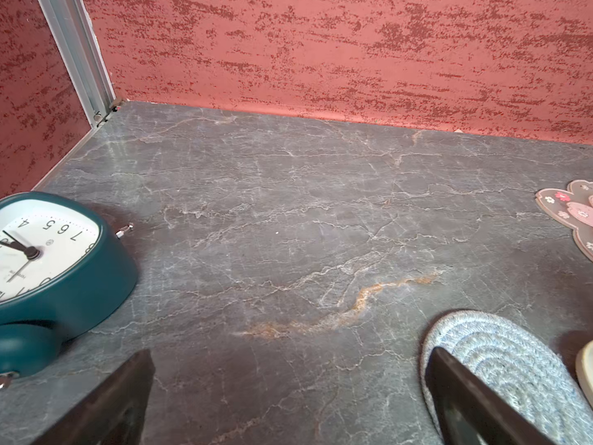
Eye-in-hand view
**Question:** Is the right half of the image free of the teal alarm clock?
**Answer:** yes

**Question:** Where, right or left, would the teal alarm clock be in a left-right mirrored copy of the picture?
**Answer:** right

